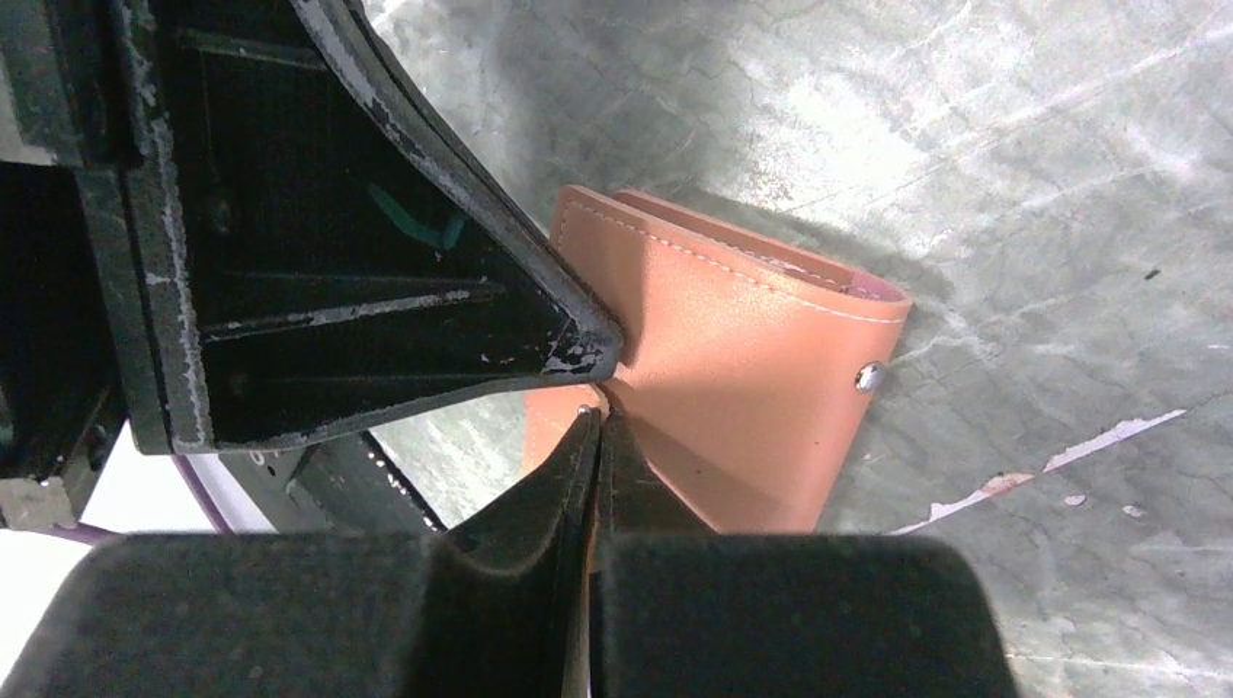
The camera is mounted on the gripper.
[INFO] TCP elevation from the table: 25 millimeters.
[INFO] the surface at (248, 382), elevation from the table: 82 millimeters.
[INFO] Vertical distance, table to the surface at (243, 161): 78 millimeters.
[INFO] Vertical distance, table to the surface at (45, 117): 103 millimeters.
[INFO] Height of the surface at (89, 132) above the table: 100 millimeters.
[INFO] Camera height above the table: 130 millimeters.
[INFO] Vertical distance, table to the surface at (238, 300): 84 millimeters.
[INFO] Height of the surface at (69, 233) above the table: 99 millimeters.
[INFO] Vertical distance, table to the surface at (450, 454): 0 millimeters.
